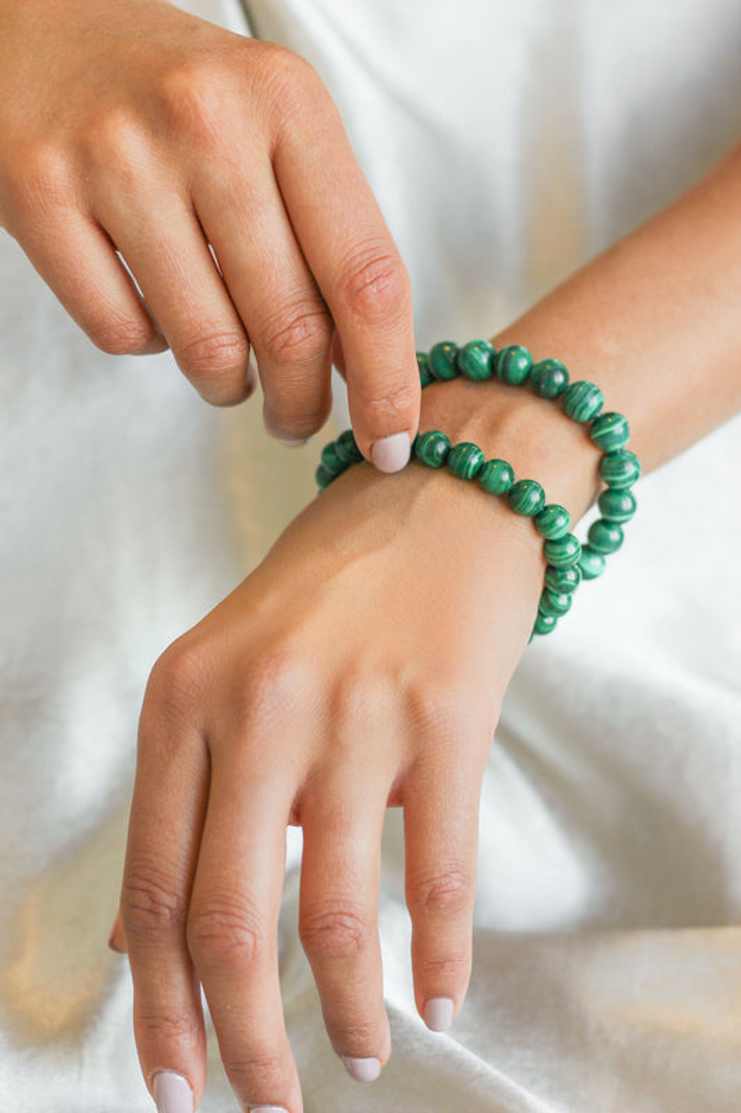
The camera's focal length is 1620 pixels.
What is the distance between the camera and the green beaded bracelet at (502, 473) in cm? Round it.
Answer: Approx. 35 centimeters.
